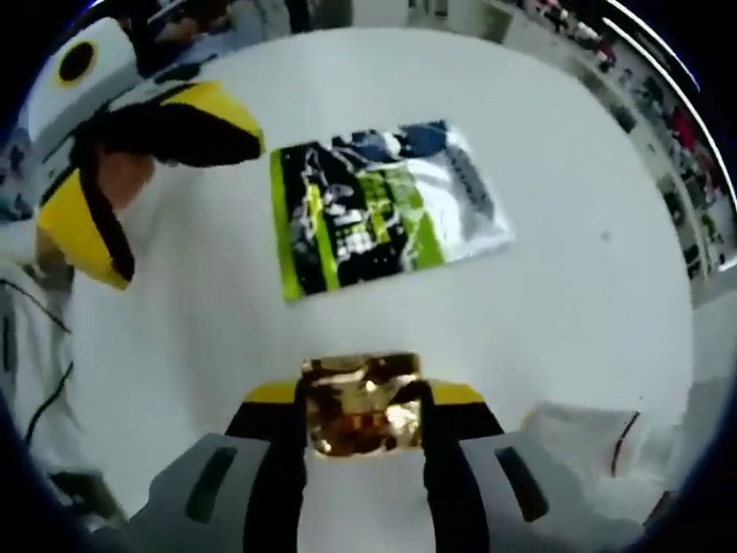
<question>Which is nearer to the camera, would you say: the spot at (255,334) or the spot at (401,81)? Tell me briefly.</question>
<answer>Closer: the spot at (255,334)</answer>
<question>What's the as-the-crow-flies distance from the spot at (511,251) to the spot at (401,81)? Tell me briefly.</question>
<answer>Somewhere around 220 millimeters.</answer>
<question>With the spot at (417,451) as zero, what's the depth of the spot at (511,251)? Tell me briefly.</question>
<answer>by 38 millimeters</answer>
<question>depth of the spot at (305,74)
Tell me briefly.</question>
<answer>About 212 millimeters.</answer>
